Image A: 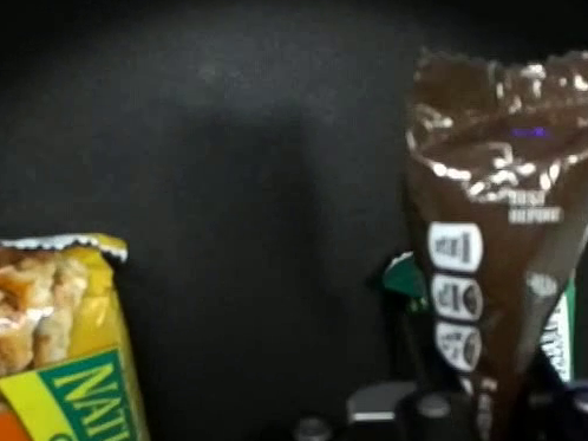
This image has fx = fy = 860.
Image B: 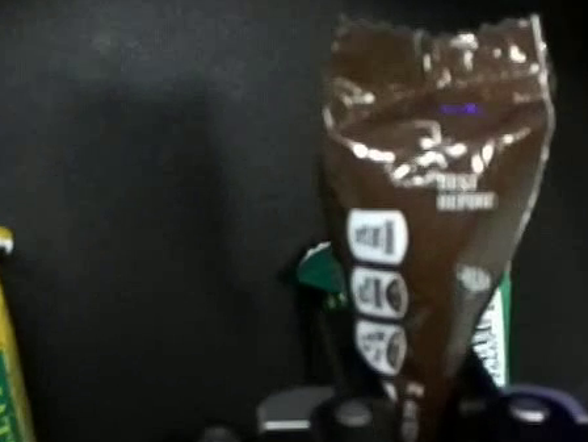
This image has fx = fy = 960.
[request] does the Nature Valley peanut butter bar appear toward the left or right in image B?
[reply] right
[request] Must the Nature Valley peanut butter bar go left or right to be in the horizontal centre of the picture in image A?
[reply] left
